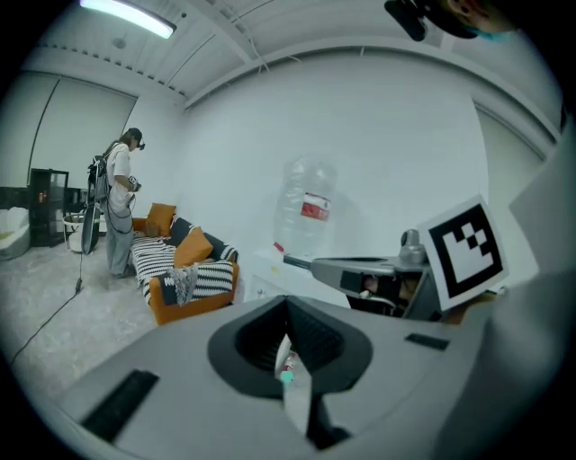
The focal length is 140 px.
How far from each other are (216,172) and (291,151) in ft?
2.883

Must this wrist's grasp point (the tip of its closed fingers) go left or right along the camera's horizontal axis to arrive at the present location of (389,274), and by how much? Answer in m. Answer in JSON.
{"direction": "right", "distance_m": 0.074}

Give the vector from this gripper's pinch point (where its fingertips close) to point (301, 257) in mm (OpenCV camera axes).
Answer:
(58, 78, 525)

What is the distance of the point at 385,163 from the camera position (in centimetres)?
64.3

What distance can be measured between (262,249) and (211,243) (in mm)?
560

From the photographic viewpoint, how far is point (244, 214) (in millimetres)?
1094

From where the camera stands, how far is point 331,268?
0.131 meters

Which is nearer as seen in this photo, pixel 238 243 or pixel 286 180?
pixel 286 180

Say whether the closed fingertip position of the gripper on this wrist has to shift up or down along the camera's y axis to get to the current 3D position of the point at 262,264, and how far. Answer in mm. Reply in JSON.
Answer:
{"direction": "down", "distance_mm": 105}

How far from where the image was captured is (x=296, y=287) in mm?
533

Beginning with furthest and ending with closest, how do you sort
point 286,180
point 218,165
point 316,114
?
point 218,165 > point 316,114 > point 286,180

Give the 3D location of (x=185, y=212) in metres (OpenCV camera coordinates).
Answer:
(-1.374, -0.234, 1.581)

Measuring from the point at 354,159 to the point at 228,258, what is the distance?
1165 millimetres

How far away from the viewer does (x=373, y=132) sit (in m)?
0.659

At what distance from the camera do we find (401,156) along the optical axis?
597 millimetres

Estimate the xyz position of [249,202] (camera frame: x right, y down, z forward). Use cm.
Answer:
(-30.9, -22.1, 107.0)

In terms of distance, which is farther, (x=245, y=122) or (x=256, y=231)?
(x=245, y=122)

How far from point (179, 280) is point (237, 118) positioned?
5.383 ft

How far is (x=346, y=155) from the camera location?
74.1cm

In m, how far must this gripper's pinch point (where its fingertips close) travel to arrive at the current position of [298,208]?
0.478

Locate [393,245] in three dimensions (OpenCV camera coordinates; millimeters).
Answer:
(574, 87, 629)

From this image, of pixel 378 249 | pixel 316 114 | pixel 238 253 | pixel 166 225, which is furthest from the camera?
pixel 166 225

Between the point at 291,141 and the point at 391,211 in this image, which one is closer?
the point at 391,211

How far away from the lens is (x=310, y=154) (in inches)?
21.67

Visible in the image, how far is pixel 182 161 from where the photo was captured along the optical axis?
1736 mm

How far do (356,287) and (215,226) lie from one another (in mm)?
1397

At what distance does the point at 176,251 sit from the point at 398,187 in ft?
5.768
